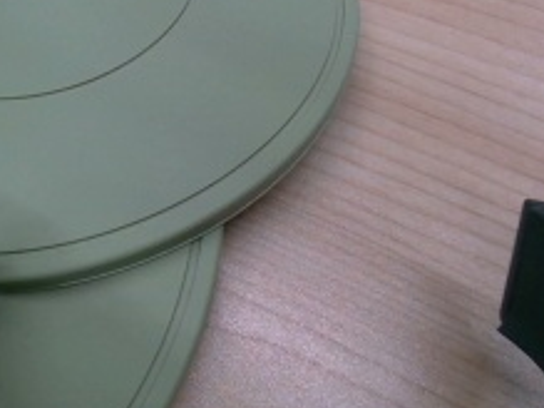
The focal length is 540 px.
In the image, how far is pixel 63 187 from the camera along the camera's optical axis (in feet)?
0.288

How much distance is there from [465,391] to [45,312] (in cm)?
7.6

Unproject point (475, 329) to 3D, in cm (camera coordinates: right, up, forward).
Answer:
(3.8, -2.4, 11.1)

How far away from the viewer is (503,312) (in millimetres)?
90

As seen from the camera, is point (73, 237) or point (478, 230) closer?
point (73, 237)

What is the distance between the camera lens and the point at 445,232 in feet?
0.394

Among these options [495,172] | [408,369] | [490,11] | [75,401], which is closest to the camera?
[75,401]

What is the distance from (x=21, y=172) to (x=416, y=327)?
7.9 cm

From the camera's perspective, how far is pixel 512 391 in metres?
0.107

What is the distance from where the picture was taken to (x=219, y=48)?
0.106 m

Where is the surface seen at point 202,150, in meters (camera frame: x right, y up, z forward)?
(-0.012, 0.009, 0.094)

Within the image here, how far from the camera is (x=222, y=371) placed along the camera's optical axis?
0.102 meters

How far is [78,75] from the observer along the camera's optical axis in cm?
9.8

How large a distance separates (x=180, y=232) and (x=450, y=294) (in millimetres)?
58

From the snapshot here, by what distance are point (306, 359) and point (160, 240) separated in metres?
0.038

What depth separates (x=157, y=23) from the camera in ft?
0.355

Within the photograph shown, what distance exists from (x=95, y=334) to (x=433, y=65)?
0.344 ft

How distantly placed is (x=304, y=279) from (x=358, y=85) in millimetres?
52

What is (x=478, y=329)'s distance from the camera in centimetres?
11.2

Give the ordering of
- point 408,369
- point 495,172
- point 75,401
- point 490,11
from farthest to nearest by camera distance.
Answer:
point 490,11
point 495,172
point 408,369
point 75,401

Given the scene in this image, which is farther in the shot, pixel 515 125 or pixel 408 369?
pixel 515 125

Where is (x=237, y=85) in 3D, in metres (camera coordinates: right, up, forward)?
(-0.007, 0.022, 0.102)

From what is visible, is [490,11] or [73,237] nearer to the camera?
[73,237]
